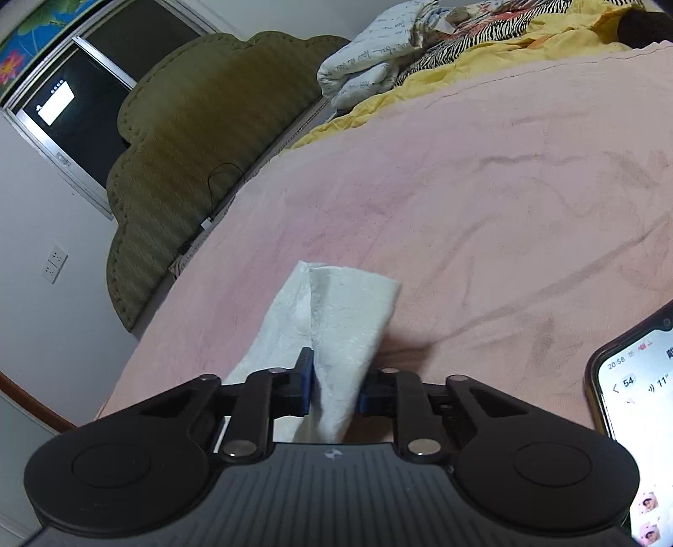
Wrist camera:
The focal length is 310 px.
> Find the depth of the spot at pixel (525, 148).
Depth: 171 mm.
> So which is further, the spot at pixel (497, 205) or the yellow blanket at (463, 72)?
The yellow blanket at (463, 72) is the more distant one.
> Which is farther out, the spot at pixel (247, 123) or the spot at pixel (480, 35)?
It would be the spot at pixel (247, 123).
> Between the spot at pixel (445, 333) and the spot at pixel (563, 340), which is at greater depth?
The spot at pixel (445, 333) is more distant.
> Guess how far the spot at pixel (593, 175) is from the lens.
The depth is 122 mm.
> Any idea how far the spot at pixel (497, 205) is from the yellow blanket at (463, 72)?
343 mm or so.
